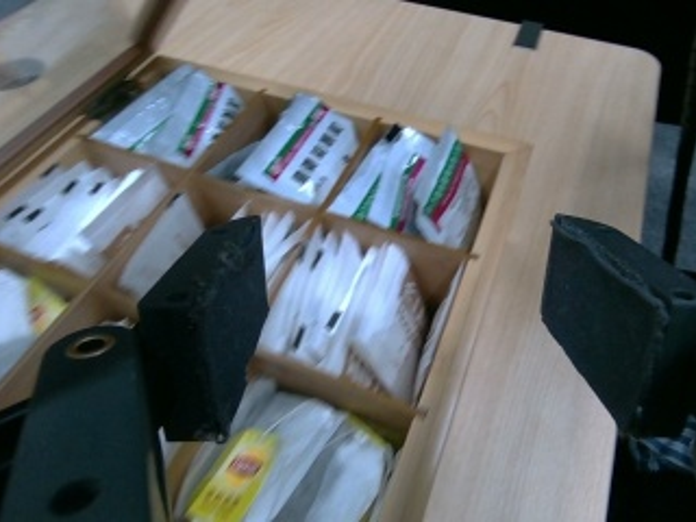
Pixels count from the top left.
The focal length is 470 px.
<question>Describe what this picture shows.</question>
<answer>A gripper is held over a divided wooden box of white, green, red and yellow packets on a light wood-grain table.</answer>
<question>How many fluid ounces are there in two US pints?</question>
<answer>32 fluid ounces</answer>
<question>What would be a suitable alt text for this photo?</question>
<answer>An open wooden box with compartments full of packets, seen between two black gripper pads.</answer>
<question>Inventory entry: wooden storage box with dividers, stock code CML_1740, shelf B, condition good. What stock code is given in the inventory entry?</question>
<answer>CML_1740</answer>
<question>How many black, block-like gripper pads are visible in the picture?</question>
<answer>Two</answer>
<question>the depth at the box wall at column 479, row 283? Roughly is fine.</question>
<answer>18 cm</answer>
<question>What's the z-distance of the point at column 229, row 177 from the camera? Roughly is fine.</question>
<answer>25 cm</answer>
